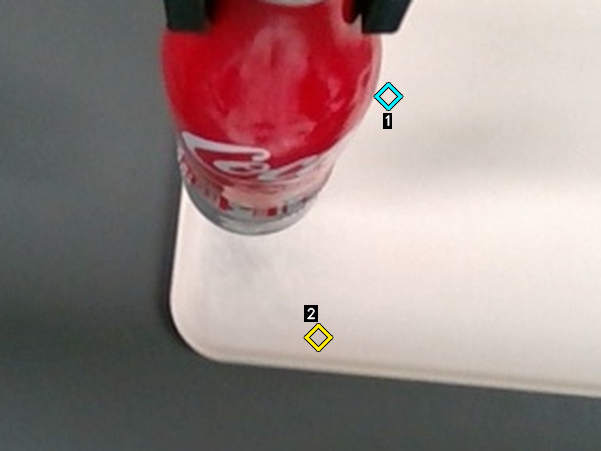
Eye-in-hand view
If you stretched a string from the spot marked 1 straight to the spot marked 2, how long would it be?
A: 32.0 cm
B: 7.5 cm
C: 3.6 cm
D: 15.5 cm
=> D
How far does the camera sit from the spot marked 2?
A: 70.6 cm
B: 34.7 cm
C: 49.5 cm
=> C
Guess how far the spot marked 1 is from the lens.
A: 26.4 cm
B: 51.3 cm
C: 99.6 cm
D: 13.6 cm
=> B
